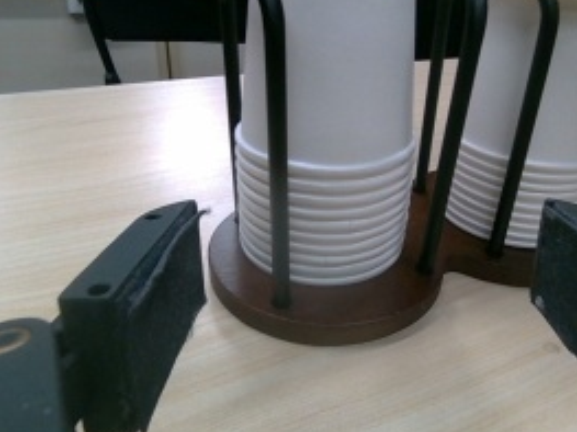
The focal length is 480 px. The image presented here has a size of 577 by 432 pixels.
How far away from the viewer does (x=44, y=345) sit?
0.209 ft

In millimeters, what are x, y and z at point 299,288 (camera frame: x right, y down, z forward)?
(5, 29, 193)

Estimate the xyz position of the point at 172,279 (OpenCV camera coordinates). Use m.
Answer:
(-0.020, 0.011, 0.085)

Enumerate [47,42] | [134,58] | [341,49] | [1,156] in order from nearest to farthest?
[341,49]
[1,156]
[47,42]
[134,58]

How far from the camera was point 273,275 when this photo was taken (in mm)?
178

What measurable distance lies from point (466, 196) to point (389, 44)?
9.5cm

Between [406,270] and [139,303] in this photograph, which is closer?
[139,303]

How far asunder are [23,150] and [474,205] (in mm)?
302

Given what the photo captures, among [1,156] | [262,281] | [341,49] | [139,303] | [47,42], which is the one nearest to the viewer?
[139,303]

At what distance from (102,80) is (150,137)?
123.0 cm

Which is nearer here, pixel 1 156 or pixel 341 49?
pixel 341 49

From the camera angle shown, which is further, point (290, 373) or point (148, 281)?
point (290, 373)

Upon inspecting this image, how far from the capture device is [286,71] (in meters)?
0.143

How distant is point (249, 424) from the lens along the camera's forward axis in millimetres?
153

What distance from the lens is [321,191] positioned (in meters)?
0.172

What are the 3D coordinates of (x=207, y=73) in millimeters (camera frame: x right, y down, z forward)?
(-266, -473, 1573)

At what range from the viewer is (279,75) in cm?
14.2

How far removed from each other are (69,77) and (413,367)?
4.899ft

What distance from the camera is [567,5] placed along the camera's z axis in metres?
0.170

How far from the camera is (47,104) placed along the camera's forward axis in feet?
1.409

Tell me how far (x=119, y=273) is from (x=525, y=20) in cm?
18.0

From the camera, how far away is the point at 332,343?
18.0 centimetres

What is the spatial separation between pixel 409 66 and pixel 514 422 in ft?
0.418
